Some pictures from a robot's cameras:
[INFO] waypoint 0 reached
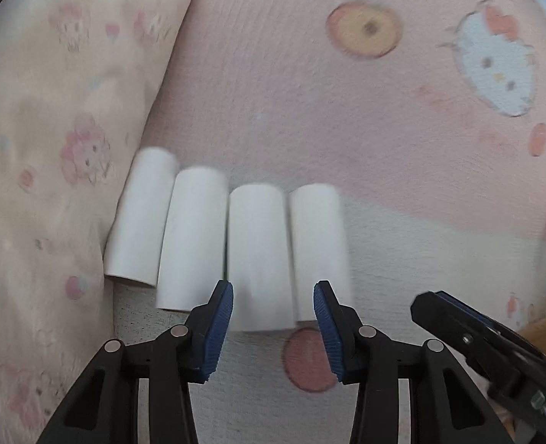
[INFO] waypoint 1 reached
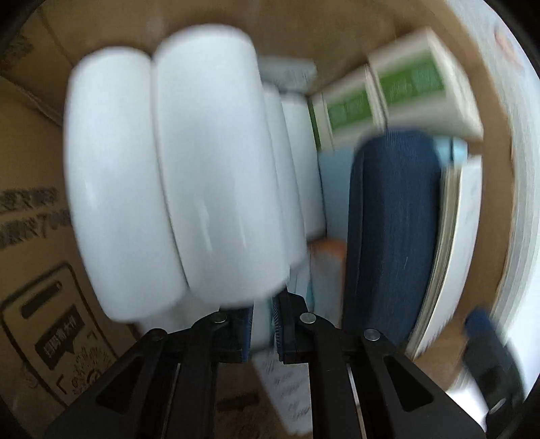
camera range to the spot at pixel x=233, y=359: 64 mm
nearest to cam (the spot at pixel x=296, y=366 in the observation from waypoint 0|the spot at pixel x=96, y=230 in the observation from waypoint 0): The spot at pixel x=96, y=230 in the observation from waypoint 0
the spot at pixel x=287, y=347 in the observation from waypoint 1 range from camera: 62 mm
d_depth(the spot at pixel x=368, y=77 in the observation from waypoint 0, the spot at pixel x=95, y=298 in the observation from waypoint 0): 78 mm
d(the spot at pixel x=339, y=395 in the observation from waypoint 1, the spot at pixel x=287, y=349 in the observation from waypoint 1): 27 mm
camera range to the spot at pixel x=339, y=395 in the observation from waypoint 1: 38 mm
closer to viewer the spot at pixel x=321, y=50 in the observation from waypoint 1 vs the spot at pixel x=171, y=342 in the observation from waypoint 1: The spot at pixel x=171, y=342 in the observation from waypoint 1
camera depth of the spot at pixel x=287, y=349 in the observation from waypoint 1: 61 mm
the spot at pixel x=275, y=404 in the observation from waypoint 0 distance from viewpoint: 134 mm
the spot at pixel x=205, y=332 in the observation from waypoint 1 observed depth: 70 mm
